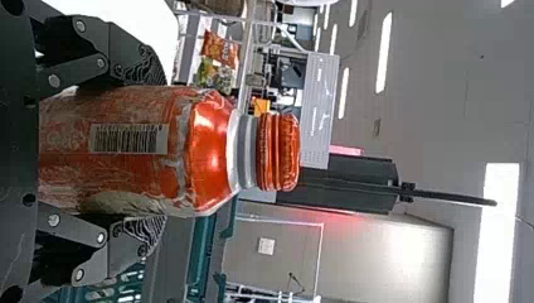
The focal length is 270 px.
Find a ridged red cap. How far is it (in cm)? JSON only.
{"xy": [278, 129], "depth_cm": 13.4}
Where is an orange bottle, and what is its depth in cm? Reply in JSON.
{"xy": [150, 149], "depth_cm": 12.1}
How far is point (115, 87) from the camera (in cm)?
14.0
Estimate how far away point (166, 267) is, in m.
0.298
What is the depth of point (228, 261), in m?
2.300
